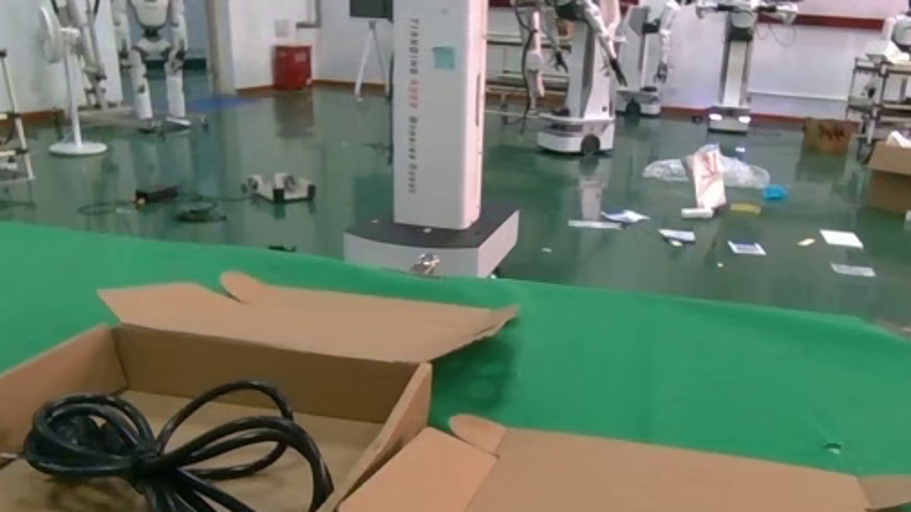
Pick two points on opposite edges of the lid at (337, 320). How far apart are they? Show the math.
Real span ≈ 30.5 cm
Edge pixels: (100, 292), (478, 338)
Span in pixels = √((478 - 100)² + (338 - 292)²) = 381 px
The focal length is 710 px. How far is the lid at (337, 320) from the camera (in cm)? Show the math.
Distance from the camera = focal length · real span / span in pixels = 710 · 30.5 / 381 = 56.8 cm
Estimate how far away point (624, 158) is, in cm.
558.8
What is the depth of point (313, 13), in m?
7.294
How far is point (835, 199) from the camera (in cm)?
472.8
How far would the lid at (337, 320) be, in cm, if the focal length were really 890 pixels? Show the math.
Distance from the camera = focal length · real span / span in pixels = 890 · 30.5 / 381 = 71.2 cm
